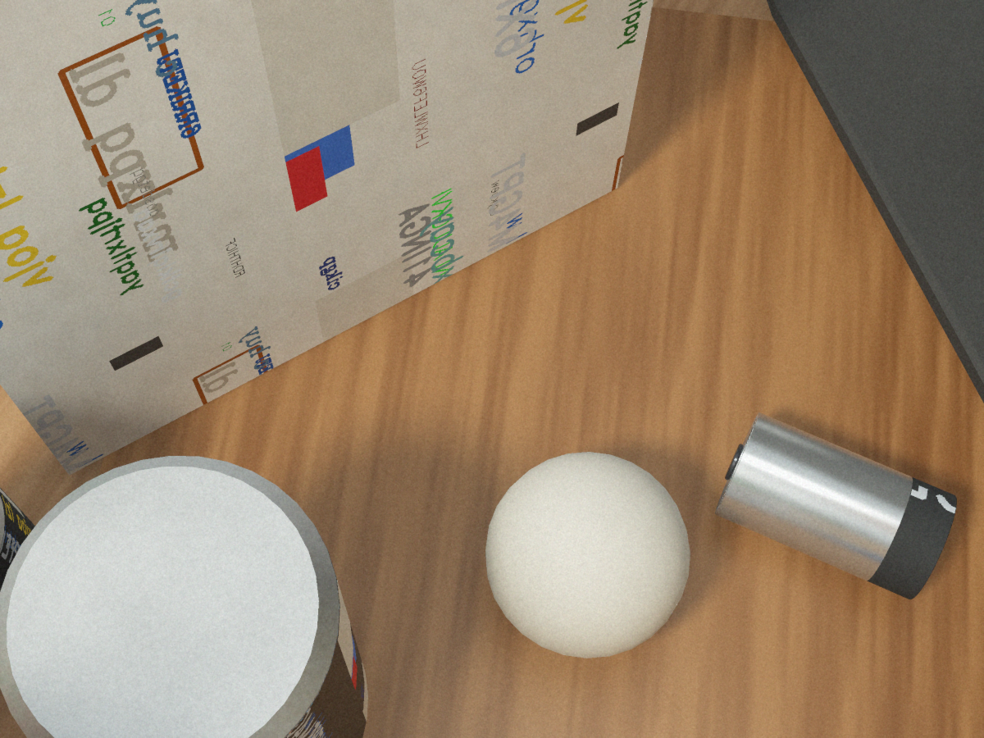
Prompt: Quick one: depth of the spot at pixel (x=981, y=285)?
Response: 44.7 cm.

Prompt: Could you work out the distance between the spot at pixel (x=79, y=454) and the ball @ (x=587, y=555)?
Response: 16.0 cm.

Prompt: Depth reading at the battery @ (x=837, y=506)?
Response: 39.3 cm.

Prompt: distance the battery @ (x=837, y=506) and the spot at pixel (x=369, y=224)
Response: 15.4 cm.

Prompt: Depth of the spot at pixel (x=79, y=454) from the viewer?
Response: 41.7 cm.

